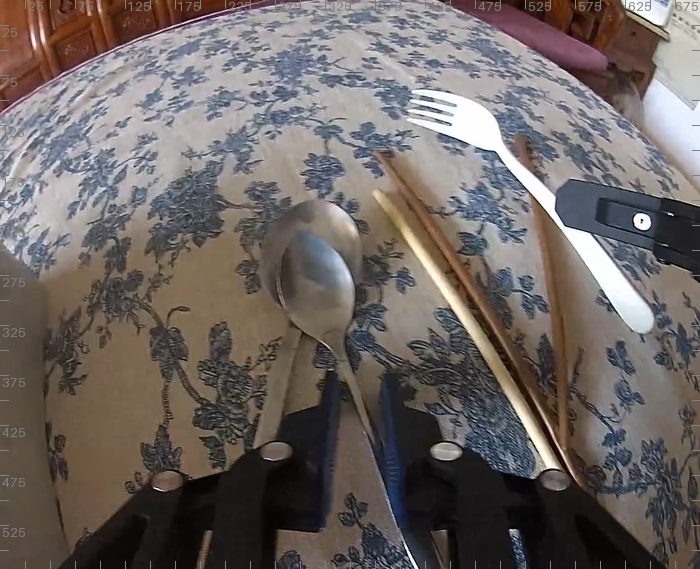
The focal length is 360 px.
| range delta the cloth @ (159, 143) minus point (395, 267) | 2.2 in. |
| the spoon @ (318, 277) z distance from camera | 5.6 in. |
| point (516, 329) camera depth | 5.6 in. |
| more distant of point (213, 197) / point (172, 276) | Point (213, 197). |
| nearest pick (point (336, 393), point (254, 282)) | Point (336, 393). |
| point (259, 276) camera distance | 6.1 in. |
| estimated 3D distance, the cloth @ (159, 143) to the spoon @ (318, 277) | 6.9 in. |
